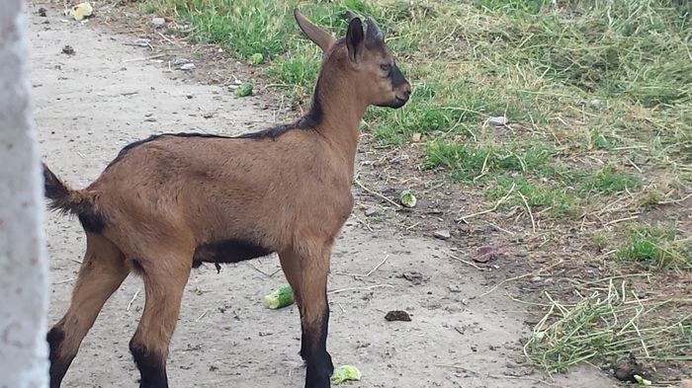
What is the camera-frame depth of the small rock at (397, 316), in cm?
456.2
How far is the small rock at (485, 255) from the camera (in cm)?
516.8
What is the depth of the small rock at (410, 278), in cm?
497.7
